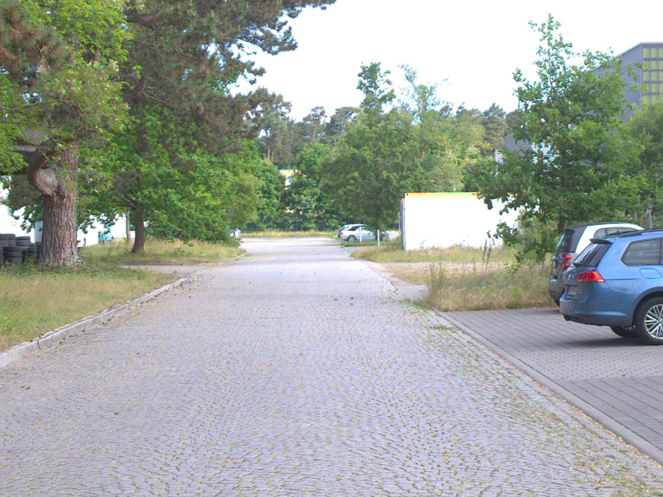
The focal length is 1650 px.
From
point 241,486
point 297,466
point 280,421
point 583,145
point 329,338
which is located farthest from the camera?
point 583,145

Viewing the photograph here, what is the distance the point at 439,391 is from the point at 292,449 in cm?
456

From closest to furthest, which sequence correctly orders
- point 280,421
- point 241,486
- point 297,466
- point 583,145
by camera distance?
1. point 241,486
2. point 297,466
3. point 280,421
4. point 583,145

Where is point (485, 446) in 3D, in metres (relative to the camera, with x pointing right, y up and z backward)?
(1.10, -1.40, -11.75)

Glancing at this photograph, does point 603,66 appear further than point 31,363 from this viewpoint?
Yes

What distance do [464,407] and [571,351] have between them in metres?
7.24

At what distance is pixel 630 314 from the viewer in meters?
21.1

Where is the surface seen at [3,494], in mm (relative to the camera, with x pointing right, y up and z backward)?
(-1956, -1454, -9787)

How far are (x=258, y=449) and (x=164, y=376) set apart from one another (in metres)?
5.82

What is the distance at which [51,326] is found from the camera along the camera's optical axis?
23926 millimetres

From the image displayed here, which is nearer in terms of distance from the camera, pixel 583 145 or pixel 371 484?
pixel 371 484

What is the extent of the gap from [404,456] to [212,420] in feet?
8.17

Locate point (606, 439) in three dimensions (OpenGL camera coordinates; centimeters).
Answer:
(216, -149, -1294)

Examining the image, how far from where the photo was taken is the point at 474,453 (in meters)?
11.6

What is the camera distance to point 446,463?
1106 cm

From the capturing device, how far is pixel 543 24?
1299 inches

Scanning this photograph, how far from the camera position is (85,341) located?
2412 cm

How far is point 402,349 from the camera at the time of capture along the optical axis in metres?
21.4

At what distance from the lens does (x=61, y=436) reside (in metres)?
12.5

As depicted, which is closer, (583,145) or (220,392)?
(220,392)

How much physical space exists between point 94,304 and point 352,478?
19.9 m

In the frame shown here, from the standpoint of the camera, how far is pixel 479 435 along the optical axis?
495 inches

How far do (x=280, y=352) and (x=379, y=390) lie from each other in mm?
4864
